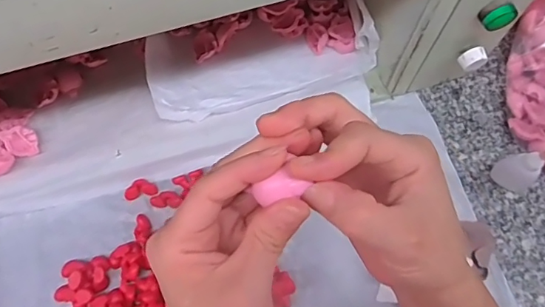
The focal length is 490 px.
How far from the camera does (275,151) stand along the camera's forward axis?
0.736 feet

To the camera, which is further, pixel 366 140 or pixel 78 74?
pixel 78 74

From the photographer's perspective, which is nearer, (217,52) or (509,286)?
(509,286)

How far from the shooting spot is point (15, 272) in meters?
0.46

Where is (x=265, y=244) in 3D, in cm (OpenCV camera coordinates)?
(-0.3, 4.2, 23.1)

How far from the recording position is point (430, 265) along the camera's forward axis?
0.24m

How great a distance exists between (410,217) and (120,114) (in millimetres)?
352

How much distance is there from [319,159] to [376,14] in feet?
1.02

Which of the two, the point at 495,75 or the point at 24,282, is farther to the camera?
the point at 495,75

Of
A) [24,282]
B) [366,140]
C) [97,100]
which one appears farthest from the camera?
[97,100]

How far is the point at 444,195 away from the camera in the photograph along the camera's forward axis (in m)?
0.25

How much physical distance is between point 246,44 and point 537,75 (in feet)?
1.02

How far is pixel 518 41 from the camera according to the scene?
0.54m

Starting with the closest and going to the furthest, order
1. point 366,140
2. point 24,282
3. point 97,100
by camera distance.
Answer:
point 366,140 < point 24,282 < point 97,100

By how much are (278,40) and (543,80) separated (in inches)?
11.02

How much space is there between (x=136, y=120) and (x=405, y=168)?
324 mm

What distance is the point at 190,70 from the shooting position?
0.51 m

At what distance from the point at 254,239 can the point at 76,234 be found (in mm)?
307

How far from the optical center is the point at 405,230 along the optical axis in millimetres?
228

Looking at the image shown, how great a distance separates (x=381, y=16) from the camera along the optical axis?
0.48 metres

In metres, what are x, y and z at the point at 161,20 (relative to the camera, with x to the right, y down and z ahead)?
(-0.066, -0.079, 0.281)

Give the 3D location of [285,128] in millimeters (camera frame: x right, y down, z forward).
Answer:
(6, -13, 240)

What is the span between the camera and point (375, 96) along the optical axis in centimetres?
53.1
